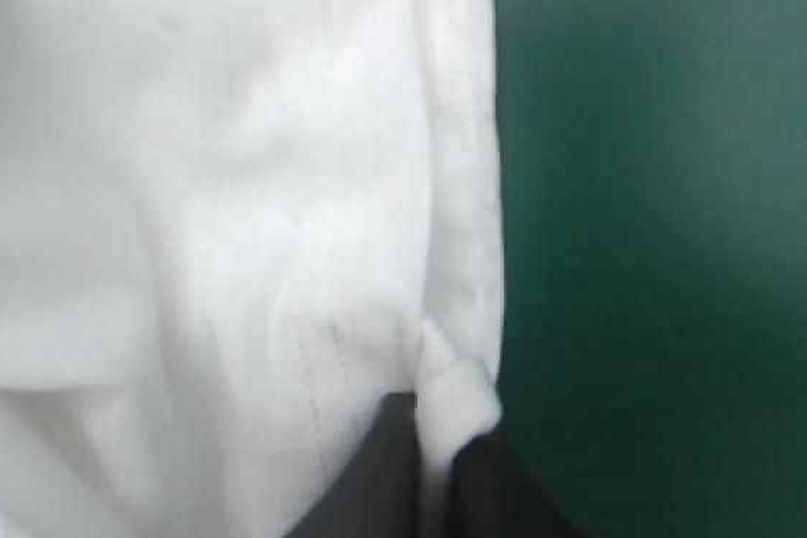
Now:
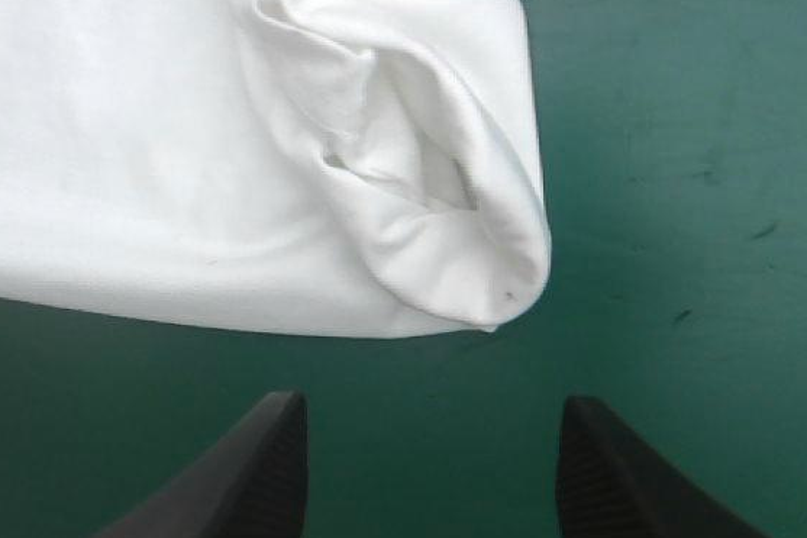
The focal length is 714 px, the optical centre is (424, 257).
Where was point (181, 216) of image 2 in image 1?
out of view
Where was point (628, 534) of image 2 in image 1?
on the gripper
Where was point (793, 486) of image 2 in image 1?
out of view
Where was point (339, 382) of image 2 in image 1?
out of view
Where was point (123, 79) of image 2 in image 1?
out of view
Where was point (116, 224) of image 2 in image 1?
out of view
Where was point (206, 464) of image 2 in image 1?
on the gripper
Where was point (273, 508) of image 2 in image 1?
on the gripper
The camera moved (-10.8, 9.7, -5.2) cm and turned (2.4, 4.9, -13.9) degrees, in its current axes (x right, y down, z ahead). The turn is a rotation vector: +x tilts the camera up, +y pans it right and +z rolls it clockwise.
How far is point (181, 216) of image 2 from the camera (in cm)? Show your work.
Same point in image 1: out of view, so can't triangulate
Depth by eye ≈ 22.6 cm
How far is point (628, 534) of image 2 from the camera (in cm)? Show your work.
Same point in image 1: it moves with the camera, so can't triangulate
Depth by eye ≈ 8.8 cm
